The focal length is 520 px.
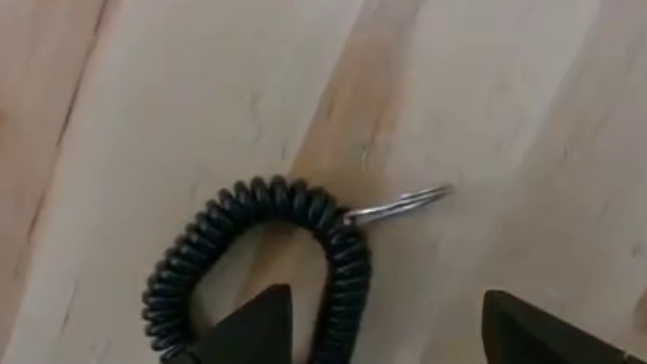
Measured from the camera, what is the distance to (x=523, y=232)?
0.381ft

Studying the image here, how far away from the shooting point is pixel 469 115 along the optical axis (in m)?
0.111

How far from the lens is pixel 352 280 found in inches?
4.36

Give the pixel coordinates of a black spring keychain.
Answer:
(256, 288)

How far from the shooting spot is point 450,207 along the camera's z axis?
0.376 ft

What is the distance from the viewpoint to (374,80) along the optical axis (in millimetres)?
109

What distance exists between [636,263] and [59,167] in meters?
0.133

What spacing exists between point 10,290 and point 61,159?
0.033 meters

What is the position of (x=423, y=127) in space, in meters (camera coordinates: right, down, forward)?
(0.022, -0.012, 0.111)

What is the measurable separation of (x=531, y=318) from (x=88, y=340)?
97 mm

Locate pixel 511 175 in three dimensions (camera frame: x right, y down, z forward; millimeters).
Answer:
(42, -1, 114)

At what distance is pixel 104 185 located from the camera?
0.112 metres

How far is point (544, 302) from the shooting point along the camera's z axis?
119 millimetres

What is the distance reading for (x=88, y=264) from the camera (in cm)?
11.5

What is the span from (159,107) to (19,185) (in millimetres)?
35
